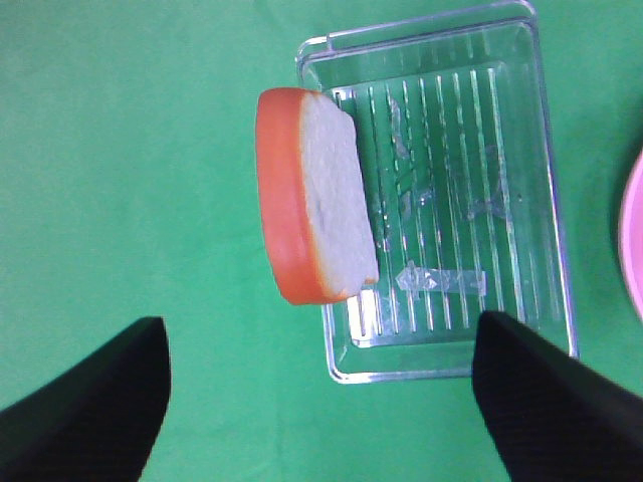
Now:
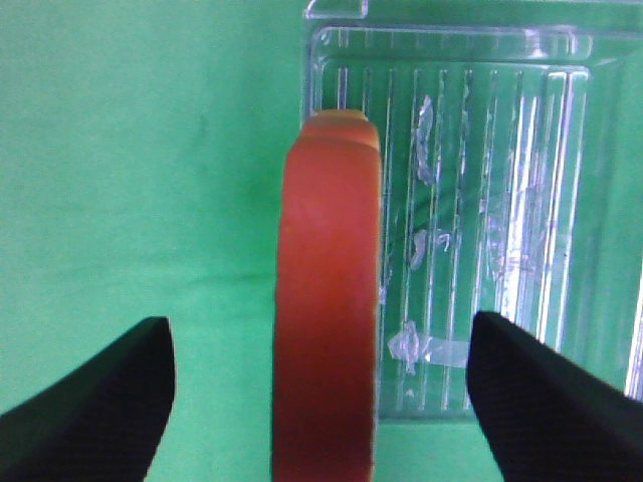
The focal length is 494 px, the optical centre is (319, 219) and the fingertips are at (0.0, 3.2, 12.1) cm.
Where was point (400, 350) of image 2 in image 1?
[406, 283]
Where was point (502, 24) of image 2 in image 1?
[429, 32]
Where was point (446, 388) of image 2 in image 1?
[447, 309]
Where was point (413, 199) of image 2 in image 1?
[397, 171]
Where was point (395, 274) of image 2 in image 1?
[394, 227]
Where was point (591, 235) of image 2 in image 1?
[536, 178]
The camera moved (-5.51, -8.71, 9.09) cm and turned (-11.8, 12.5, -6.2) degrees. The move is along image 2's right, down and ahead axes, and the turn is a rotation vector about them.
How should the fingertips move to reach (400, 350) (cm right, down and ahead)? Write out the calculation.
In image 1: (406, 283)
Lens distortion: small
With the camera's turn undone = (406, 283) rotated by (11.8, -12.5, 6.2) degrees = (295, 183)
Disparity in y = 183 − 350 = -167 px
Pixels from centre = 183 − 219 = -36 px
Depth = (focal length × move down − pixels from centre × move ahead) ÷ disparity = (494 × (-8.71) − (-36) × 9.09) ÷ (-167) = (-4302.74 − (-327.24)) ÷ (-167) = -3975.5 ÷ (-167) = 23.8 cm
Right of the camera = (x − centre x) × depth ÷ focal length = (400 − 319) × 23.8 ÷ 494 = 3.9 cm
Down from the camera = (y − centre y) × depth ÷ focal length = (350 − 219) × 23.8 ÷ 494 = 6.3 cm
From the fingertips = (right, down, depth) − fingertips = (3.9, 6.3, 23.8) − (0.0, 3.2, 12.1) = (3.9, 3.1, 11.7) cm
Between the fingers? no
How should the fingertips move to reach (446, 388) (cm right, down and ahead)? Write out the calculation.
In image 1: (447, 309)
Lens distortion: small
With the camera's turn undone = (447, 309) rotated by (11.8, -12.5, 6.2) degrees = (331, 212)
Disparity in y = 212 − 388 = -176 px
Pixels from centre = 212 − 219 = -7 px
Depth = (focal length × move down − pixels from centre × move ahead) ÷ disparity = (494 × (-8.71) − (-7) × 9.09) ÷ (-176) = (-4302.74 − (-63.63)) ÷ (-176) = -4239.11 ÷ (-176) = 24.1 cm
Right of the camera = (x − centre x) × depth ÷ focal length = (446 − 319) × 24.1 ÷ 494 = 6.2 cm
Down from the camera = (y − centre y) × depth ÷ focal length = (388 − 219) × 24.1 ÷ 494 = 8.2 cm
From the fingertips = (right, down, depth) − fingertips = (6.2, 8.2, 24.1) − (0.0, 3.2, 12.1) = (6.2, 5.0, 12.0) cm
Between the fingers? no
